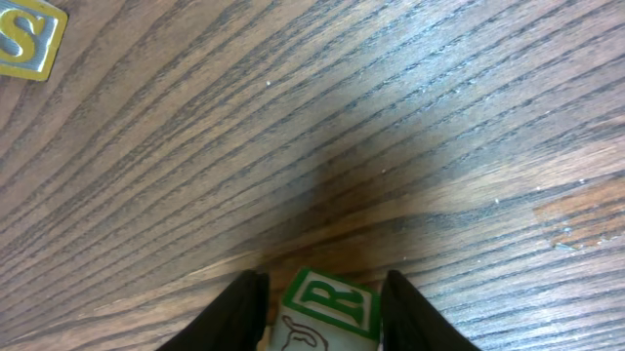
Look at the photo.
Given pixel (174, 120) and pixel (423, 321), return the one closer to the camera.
pixel (423, 321)
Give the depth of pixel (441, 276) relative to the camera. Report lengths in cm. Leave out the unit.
10.7
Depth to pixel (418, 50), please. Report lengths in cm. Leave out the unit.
10.1
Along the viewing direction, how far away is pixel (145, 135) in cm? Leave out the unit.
12.5
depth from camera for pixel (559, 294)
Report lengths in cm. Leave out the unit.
10.0
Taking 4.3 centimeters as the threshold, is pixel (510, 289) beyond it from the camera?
yes
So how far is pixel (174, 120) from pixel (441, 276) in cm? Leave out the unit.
11.3
